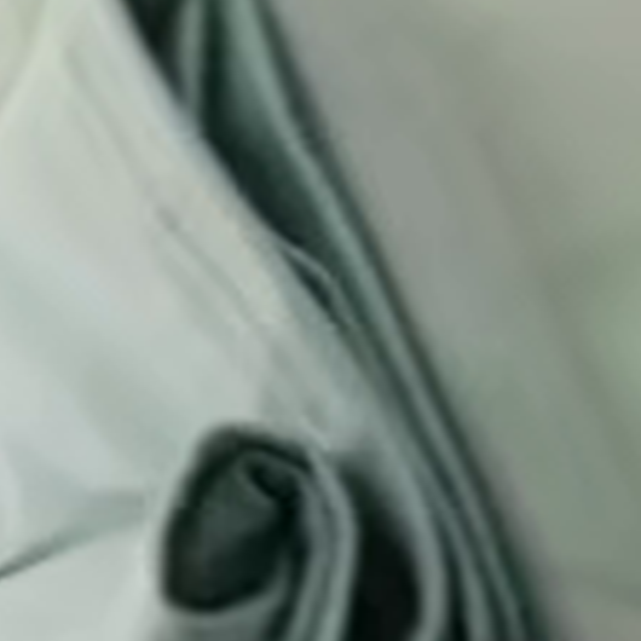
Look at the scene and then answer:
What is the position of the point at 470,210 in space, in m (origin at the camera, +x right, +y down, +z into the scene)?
(0.017, -0.013, 0.156)

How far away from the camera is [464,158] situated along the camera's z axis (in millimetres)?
154

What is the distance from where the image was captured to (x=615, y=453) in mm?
150

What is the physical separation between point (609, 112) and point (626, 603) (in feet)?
0.191

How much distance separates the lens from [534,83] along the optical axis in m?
0.143

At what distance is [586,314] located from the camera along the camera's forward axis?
0.483 feet

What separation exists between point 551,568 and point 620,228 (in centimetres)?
4.7

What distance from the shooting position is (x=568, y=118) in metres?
0.141

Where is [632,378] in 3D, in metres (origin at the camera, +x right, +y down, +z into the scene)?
(0.034, 0.006, 0.143)

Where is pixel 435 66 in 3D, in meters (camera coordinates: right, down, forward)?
(0.013, -0.029, 0.155)

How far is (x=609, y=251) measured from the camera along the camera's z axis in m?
0.141

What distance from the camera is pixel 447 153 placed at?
0.157m

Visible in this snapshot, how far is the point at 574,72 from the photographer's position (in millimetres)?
139

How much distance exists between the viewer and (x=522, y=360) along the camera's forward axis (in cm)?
15.7
